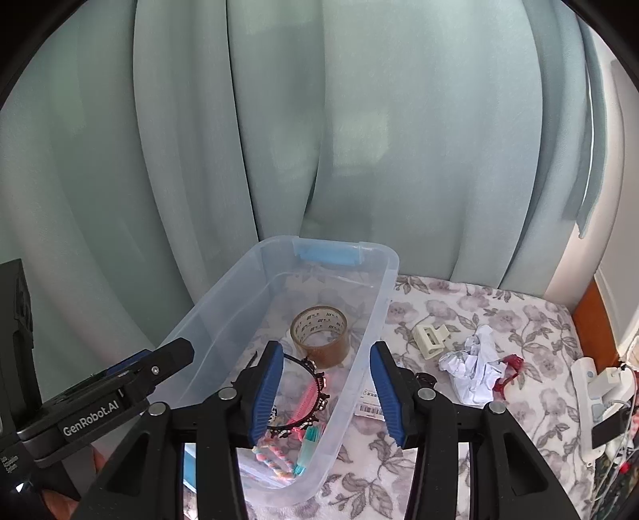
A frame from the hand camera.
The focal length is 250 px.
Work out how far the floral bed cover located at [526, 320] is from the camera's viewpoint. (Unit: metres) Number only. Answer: 0.346
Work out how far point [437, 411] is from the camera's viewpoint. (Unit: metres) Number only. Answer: 0.062
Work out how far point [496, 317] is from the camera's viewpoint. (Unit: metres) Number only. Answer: 0.371
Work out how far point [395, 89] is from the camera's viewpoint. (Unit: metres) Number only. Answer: 0.238
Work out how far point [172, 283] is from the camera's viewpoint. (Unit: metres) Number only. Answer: 0.369
